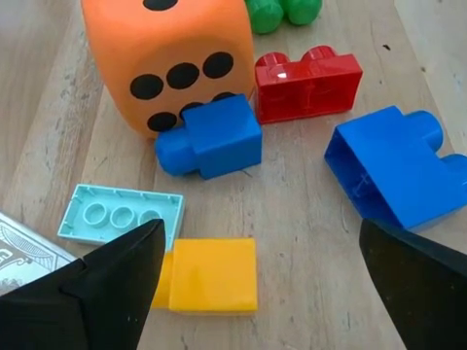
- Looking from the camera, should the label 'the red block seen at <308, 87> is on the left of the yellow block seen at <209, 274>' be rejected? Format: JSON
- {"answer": "yes"}
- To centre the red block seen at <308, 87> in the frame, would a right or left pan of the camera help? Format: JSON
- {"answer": "right"}
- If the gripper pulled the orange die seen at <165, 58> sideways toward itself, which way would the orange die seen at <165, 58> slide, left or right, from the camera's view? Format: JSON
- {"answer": "right"}
